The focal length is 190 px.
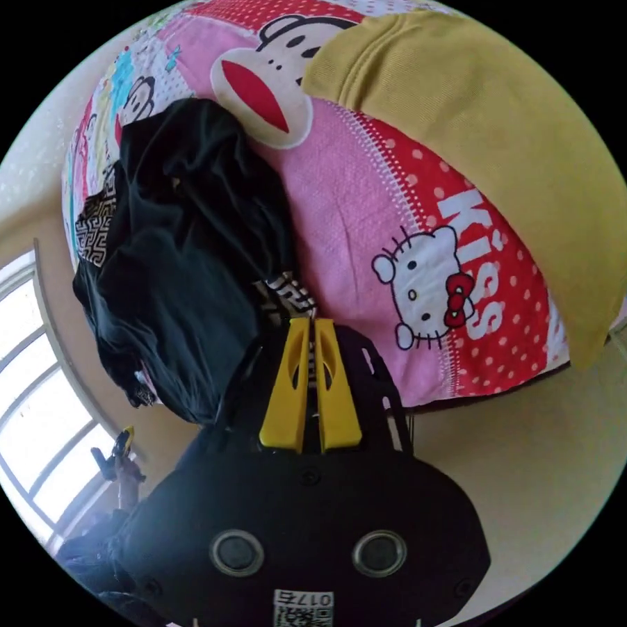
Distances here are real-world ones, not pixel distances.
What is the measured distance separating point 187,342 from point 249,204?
0.238m

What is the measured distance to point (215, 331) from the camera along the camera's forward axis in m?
0.235

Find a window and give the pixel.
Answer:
(37,402)

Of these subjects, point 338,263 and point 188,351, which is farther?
point 188,351

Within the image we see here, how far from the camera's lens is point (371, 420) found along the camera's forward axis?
0.063 m

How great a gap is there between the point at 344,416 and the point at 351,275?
0.120m

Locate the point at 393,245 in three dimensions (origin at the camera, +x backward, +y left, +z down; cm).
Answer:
(-14.0, -6.2, -5.3)

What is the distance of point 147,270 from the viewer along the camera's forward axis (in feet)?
0.821

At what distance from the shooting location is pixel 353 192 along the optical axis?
13.4 centimetres

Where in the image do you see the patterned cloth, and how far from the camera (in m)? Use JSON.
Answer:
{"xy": [288, 294], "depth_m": 0.177}

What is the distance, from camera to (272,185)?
0.500ft

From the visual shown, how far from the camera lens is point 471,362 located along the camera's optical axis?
14.9 cm

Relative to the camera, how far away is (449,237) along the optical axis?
12.1 cm

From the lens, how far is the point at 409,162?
11.0cm

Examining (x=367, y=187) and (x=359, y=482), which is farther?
(x=367, y=187)

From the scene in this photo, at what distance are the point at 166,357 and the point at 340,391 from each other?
1.320ft

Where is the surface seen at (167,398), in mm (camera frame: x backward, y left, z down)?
(-405, 398, 227)

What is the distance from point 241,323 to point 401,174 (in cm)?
20.7

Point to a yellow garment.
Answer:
(496, 159)

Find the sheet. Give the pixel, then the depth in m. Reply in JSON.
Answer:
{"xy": [364, 215], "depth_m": 0.139}

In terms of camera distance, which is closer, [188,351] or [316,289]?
[316,289]
